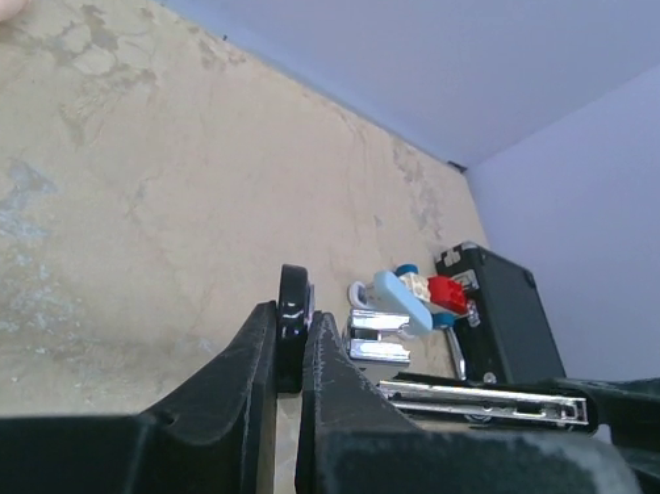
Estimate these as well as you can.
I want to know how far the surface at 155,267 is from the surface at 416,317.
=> 11.3in
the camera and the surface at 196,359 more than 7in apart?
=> yep
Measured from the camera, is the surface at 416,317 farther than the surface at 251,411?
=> yep
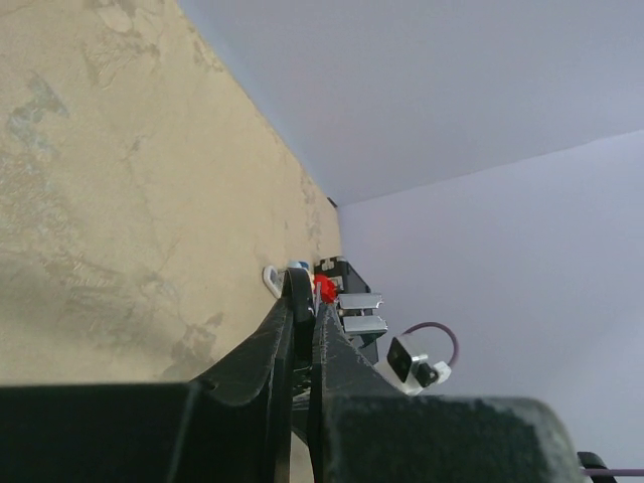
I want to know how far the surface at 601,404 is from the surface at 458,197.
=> 20.6in
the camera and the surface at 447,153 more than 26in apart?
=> yep
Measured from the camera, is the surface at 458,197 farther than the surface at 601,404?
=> yep
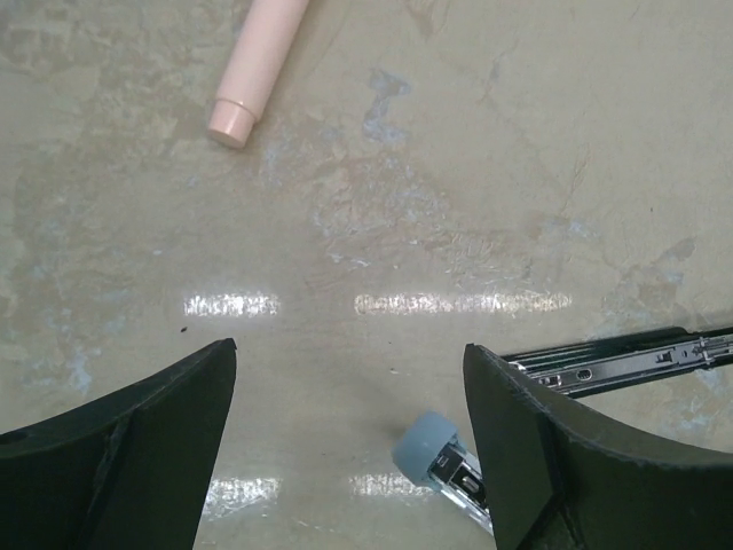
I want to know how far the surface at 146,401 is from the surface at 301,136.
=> 9.9in
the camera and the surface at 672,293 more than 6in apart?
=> yep
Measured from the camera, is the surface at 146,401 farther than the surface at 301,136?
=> nope
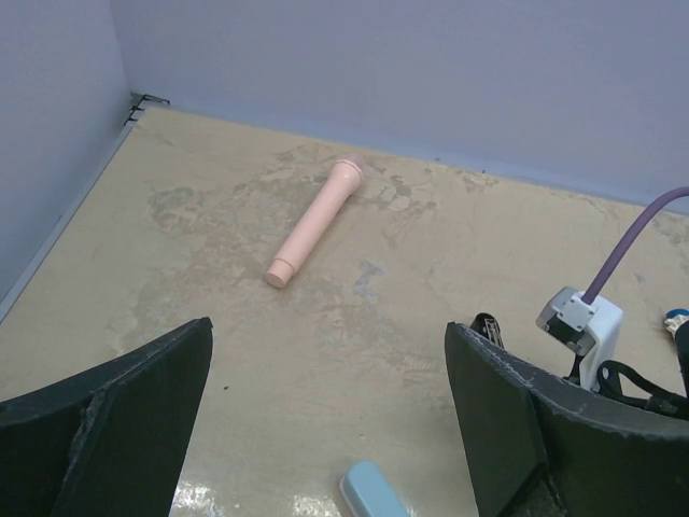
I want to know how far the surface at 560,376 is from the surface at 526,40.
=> 17.4in
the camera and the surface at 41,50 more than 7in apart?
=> yep
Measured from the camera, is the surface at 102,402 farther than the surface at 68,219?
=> nope
